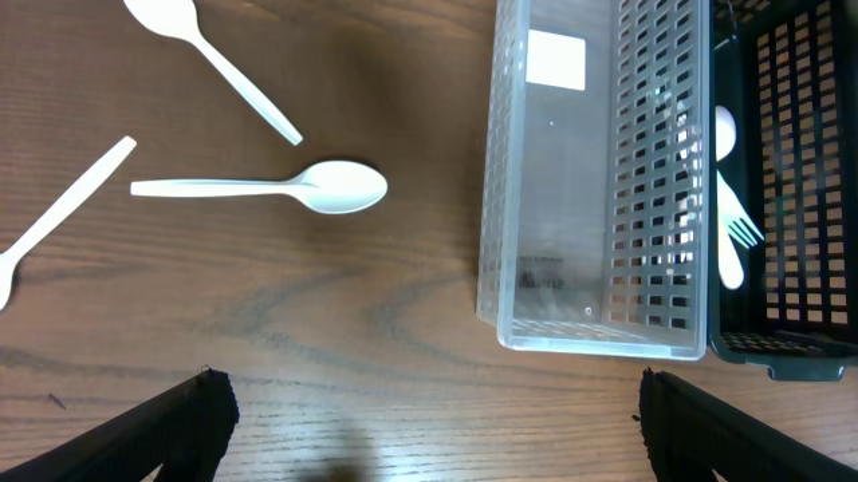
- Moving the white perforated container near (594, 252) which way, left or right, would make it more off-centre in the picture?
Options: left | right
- right
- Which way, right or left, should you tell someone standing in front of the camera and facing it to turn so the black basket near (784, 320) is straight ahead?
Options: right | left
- left
